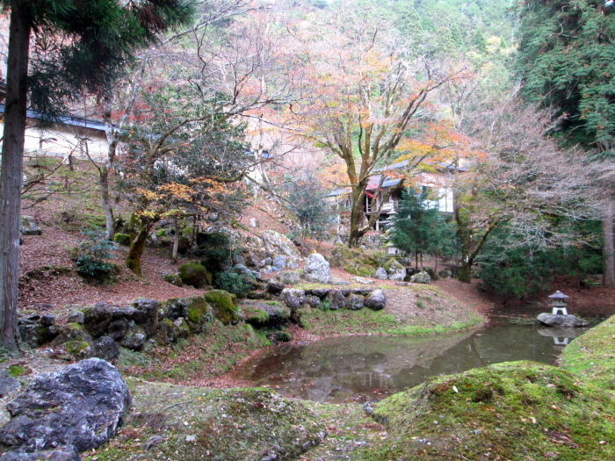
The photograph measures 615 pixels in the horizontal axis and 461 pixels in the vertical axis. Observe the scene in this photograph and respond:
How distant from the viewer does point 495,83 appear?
27.6m

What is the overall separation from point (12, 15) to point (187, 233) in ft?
29.8

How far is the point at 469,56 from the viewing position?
29.9 m

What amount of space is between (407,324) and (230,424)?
10920mm

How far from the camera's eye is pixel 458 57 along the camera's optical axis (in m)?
20.1

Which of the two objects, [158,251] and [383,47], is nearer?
[158,251]

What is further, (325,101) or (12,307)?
(325,101)

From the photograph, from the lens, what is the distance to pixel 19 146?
4844 millimetres

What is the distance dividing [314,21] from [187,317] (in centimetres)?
1723

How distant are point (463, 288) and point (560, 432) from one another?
17.9 m

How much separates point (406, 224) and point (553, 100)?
10056mm

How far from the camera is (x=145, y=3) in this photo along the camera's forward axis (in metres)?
5.60

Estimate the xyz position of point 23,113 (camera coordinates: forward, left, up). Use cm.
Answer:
(495, 374, 154)

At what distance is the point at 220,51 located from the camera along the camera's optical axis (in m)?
11.2

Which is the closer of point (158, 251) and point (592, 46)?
point (158, 251)

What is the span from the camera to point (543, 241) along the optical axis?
15.8m

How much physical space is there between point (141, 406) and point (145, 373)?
3383 mm

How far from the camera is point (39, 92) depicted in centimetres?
514

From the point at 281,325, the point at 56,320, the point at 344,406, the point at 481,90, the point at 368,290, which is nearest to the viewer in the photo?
the point at 344,406

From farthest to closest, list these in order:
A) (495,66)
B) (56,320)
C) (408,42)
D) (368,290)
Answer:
(495,66) > (408,42) > (368,290) > (56,320)

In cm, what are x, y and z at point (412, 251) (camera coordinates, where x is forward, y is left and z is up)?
(2058, -574, -115)

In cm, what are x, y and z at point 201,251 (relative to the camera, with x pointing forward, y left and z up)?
(1276, 359, -72)

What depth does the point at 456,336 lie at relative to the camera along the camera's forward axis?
12.3 m
